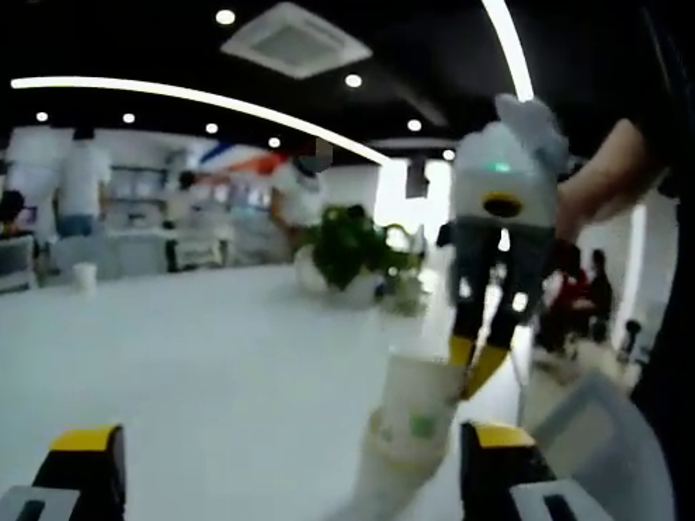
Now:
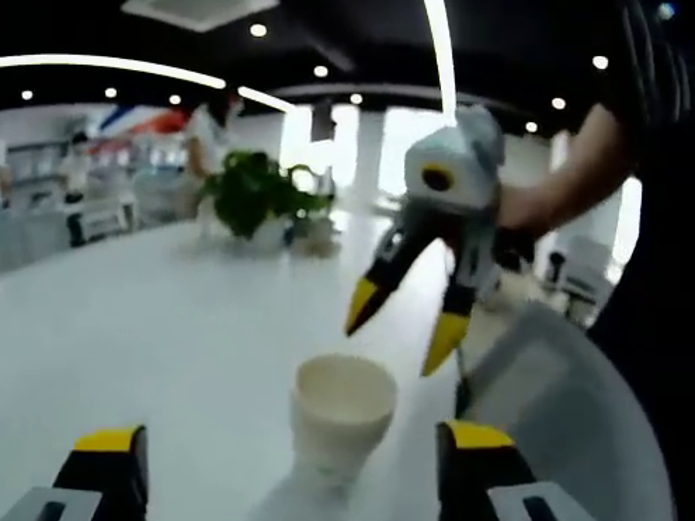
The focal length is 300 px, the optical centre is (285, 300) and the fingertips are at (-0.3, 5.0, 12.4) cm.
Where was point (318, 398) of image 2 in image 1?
[381, 429]
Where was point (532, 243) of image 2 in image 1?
[609, 308]
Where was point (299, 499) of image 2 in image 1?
out of view
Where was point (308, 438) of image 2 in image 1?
[368, 470]
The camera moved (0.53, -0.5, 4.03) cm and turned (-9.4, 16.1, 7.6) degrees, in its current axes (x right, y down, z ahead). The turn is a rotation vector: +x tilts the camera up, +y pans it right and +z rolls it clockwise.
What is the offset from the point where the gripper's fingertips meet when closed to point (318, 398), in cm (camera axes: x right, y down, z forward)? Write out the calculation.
In image 1: (381, 429)
Lens distortion: too large to triangulate
Depth by eye ~ 20.7 cm
Right of the camera ~ 2.3 cm
Down from the camera ~ 7.0 cm
Offset = (right, down, depth) - fingertips = (2.3, 7.0, 20.7) - (-0.3, 5.0, 12.4) = (2.6, 2.0, 8.3) cm
Between the fingers? no
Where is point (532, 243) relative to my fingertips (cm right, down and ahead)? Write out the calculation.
In image 1: (609, 308)
Lens distortion: too large to triangulate
Depth by eye ~ 18.5 cm
Right of the camera ~ 20.8 cm
Down from the camera ~ -4.8 cm
Offset = (right, down, depth) - fingertips = (20.8, -4.8, 18.5) - (-0.3, 5.0, 12.4) = (21.1, -9.8, 6.1) cm
Between the fingers? no
